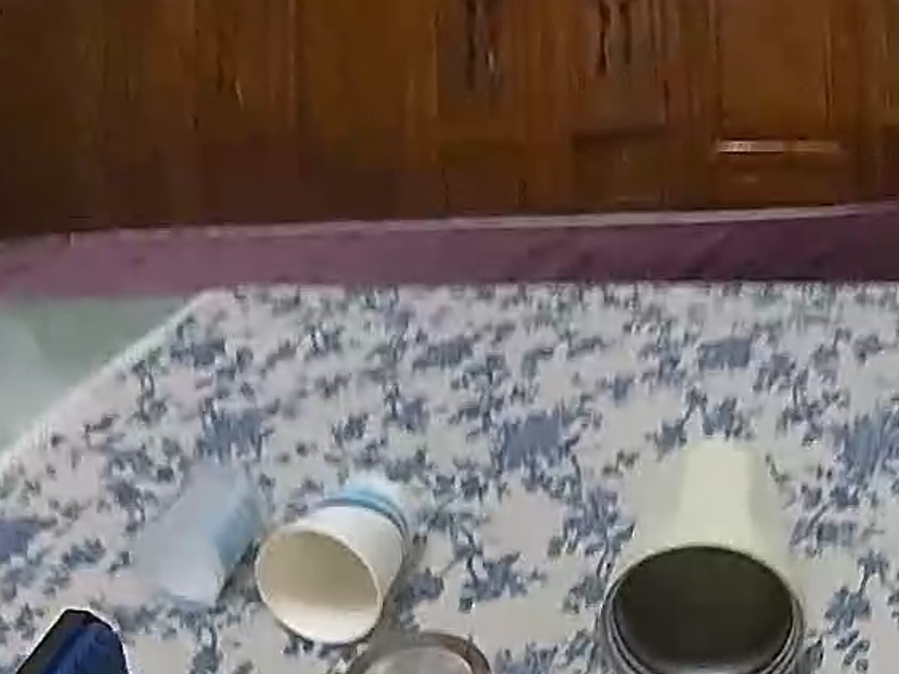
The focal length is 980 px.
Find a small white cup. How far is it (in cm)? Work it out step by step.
Location: (329, 574)
Edges: (275, 615), (412, 517)
Size in the image = √((412 - 275)² + (615 - 517)²) = 168 px
Real size ≈ 9.3 cm
Distance from the camera = focal length × real size / size in the image = 980 × 9.3 / 168 = 54.2 cm
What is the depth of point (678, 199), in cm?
152.8
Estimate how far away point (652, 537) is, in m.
0.422
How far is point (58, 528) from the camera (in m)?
0.626
